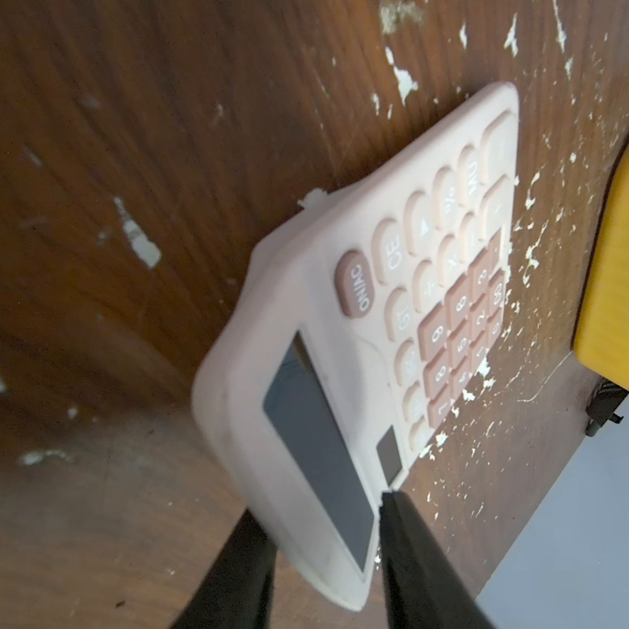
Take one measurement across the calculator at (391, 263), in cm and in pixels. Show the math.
Physical size ≈ 13.0 cm
Endpoints: (260, 522), (479, 90)
Size in the image = √((479 − 260)² + (522 − 90)²) = 484 px
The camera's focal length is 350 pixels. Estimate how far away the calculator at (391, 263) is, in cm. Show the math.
Distance from the camera = focal length × physical size / size in the image = 350 × 13.0 / 484 = 9.4 cm
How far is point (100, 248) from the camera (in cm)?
7.2
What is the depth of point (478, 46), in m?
0.118
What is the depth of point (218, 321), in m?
0.095
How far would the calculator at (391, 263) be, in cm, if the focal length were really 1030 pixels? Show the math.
Distance from the camera = focal length × physical size / size in the image = 1030 × 13.0 / 484 = 27.7 cm
